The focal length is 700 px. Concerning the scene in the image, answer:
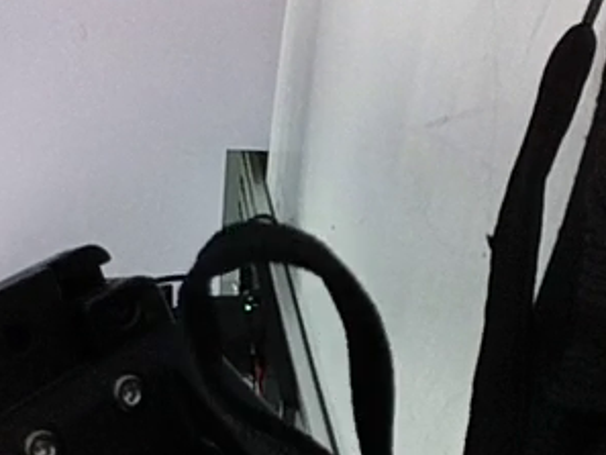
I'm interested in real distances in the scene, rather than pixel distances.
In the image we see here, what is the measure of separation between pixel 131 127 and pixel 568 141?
0.51 m

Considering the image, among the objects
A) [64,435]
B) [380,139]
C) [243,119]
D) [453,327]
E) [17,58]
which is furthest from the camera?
[243,119]

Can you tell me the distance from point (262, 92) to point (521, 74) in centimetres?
44.4

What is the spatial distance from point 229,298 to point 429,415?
0.942 ft

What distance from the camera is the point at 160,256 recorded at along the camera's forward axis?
68.1 cm

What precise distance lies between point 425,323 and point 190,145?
0.42 metres

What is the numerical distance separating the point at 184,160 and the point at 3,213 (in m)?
0.18

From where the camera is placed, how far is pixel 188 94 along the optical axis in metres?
0.60

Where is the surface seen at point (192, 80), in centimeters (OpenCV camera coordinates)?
(-9.5, -12.7, 59.4)

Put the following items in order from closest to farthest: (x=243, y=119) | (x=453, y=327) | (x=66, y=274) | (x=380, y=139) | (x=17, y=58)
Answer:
1. (x=66, y=274)
2. (x=453, y=327)
3. (x=380, y=139)
4. (x=17, y=58)
5. (x=243, y=119)

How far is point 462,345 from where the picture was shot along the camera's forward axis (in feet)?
0.70

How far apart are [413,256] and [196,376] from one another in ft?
0.47

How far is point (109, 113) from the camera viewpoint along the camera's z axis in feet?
1.97

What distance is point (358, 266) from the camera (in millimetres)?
337

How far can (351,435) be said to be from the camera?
0.34 meters

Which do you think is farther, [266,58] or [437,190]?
[266,58]

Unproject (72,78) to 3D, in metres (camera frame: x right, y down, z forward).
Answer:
(-0.197, -0.130, 0.575)

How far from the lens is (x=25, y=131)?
594 millimetres

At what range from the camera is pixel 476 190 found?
0.680ft

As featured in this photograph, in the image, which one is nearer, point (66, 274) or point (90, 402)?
point (90, 402)

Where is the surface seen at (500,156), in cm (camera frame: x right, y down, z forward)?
(5.5, -2.1, 19.1)

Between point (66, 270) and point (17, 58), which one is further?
point (17, 58)

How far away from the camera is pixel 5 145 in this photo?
597 mm
